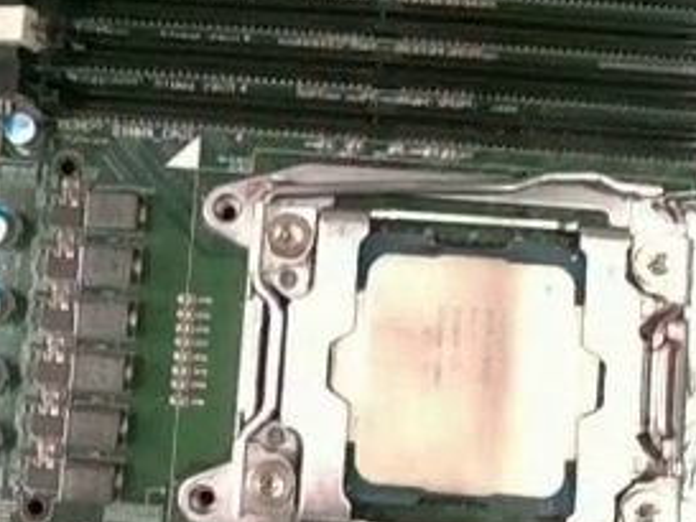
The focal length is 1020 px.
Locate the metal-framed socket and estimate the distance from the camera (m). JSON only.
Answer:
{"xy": [279, 380], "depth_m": 0.190}

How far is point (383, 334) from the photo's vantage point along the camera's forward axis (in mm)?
189

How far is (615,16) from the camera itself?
0.200 m

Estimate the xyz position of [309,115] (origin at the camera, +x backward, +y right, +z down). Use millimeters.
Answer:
(-194, -8, -28)

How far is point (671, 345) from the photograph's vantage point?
193 millimetres

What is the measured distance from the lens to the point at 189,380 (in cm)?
19.4

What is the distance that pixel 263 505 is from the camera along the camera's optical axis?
0.187m

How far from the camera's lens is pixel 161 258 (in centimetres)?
19.5

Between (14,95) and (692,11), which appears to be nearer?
(14,95)

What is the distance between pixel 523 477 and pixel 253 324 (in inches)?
2.24

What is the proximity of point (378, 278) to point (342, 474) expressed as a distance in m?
0.037

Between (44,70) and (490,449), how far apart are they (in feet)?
0.353

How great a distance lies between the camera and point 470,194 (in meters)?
0.197

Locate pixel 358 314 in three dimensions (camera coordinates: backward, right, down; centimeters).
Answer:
(-19.0, 0.2, 1.0)

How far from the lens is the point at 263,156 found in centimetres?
19.7
